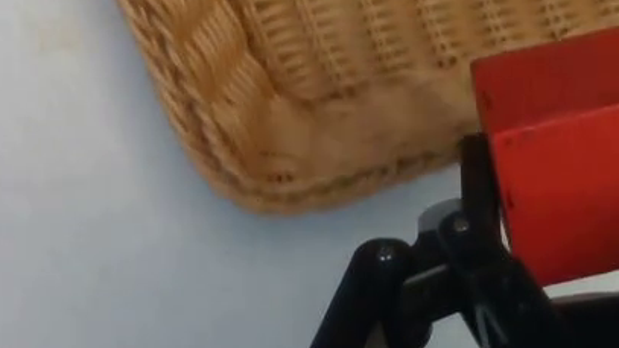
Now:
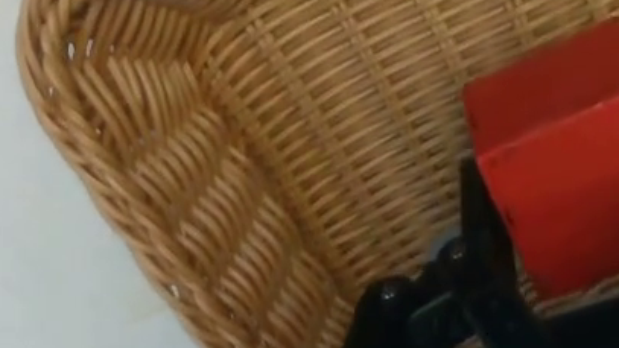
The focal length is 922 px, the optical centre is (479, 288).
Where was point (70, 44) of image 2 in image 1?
out of view
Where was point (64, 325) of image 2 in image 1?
out of view
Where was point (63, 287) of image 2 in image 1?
out of view
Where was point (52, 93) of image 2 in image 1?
out of view
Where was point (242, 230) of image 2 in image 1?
out of view
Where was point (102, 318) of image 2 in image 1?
[10, 44]
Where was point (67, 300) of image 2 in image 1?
out of view
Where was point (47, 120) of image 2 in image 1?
out of view
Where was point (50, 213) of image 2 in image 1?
out of view
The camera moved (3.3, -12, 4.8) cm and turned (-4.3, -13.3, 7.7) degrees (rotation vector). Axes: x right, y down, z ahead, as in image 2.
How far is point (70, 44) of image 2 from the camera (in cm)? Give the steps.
In image 1: out of view, so can't triangulate
Estimated depth ≈ 26.4 cm
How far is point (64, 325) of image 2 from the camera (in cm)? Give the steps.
In image 1: out of view, so can't triangulate
Estimated depth ≈ 36.1 cm
